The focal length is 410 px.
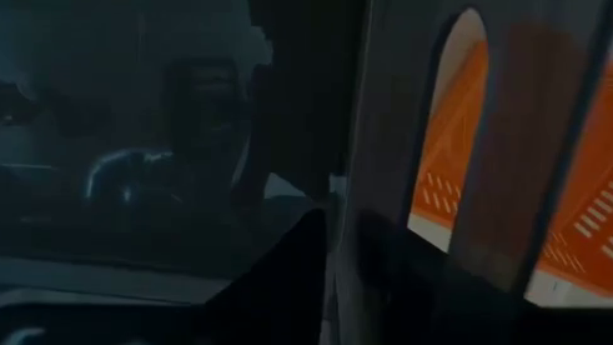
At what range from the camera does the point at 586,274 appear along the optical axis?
24.9 centimetres

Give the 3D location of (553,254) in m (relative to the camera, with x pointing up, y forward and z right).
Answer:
(-0.052, 0.251, 0.156)

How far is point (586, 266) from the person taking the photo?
25.5 centimetres

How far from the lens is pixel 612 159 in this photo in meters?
0.265

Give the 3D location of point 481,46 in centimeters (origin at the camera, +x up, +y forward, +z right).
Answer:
(7.5, 23.6, 10.4)

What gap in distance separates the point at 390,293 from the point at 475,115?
20.8 centimetres

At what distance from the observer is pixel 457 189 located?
0.270 meters

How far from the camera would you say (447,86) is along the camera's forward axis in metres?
0.249

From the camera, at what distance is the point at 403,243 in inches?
3.25

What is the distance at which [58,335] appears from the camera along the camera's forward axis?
0.034 metres

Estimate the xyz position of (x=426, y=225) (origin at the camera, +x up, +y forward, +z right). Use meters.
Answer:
(-0.038, 0.293, 0.087)

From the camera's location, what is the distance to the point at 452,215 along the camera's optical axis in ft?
0.777

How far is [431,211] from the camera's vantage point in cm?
22.9
